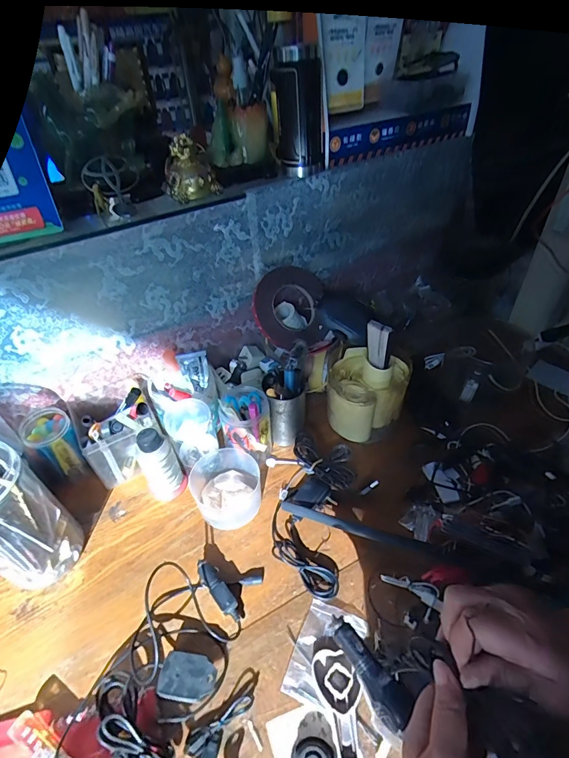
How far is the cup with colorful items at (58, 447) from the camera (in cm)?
59.5
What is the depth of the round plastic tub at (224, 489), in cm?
58.0
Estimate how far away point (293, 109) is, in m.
0.550
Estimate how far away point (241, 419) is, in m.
0.581
